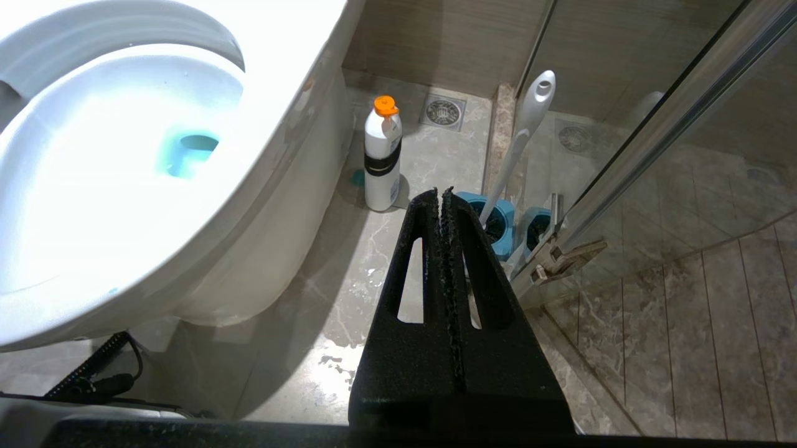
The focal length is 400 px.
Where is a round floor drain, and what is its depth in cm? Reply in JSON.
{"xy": [441, 109], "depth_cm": 91.8}
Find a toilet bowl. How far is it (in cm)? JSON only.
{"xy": [178, 119], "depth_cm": 57.3}
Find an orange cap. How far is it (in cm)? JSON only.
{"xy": [386, 107], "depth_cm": 56.8}
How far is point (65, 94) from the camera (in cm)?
49.1
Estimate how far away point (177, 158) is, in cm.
58.6
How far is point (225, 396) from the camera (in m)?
0.616
